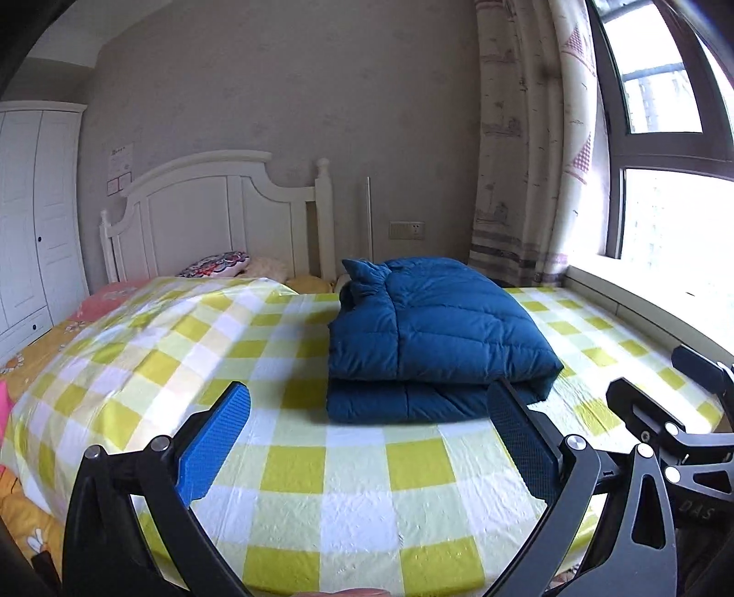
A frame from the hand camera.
Prompt: i need the depth for the spot at pixel (367, 134)
Use cm.
Response: 112.6cm

Prompt: depth from camera for the spot at pixel (492, 329)
Use cm.
Response: 26.4cm

Prompt: So how far away from us is the spot at pixel (454, 164) in this picture? Use cm.
Response: 117.8cm

